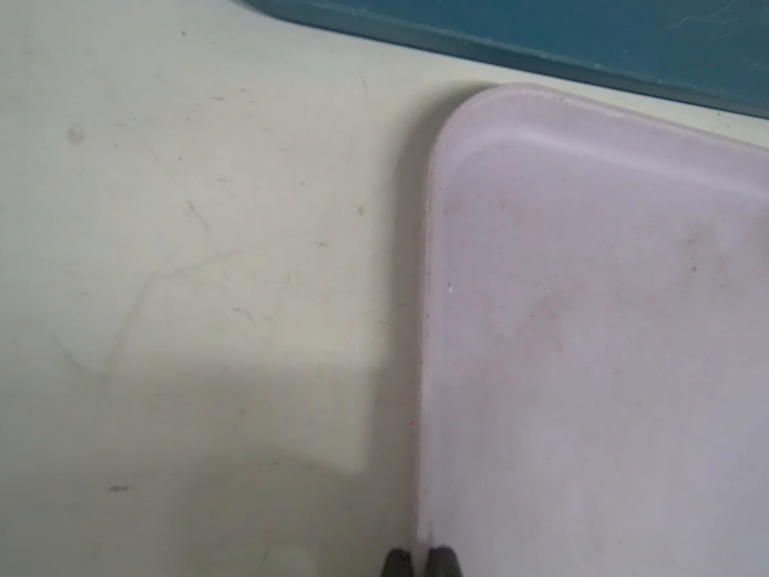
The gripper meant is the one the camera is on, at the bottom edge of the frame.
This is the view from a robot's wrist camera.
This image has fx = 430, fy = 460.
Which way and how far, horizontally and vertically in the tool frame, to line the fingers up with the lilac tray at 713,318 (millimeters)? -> 91 mm to the right; 30 mm up.
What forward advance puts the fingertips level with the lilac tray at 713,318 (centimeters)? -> 5.4 cm.
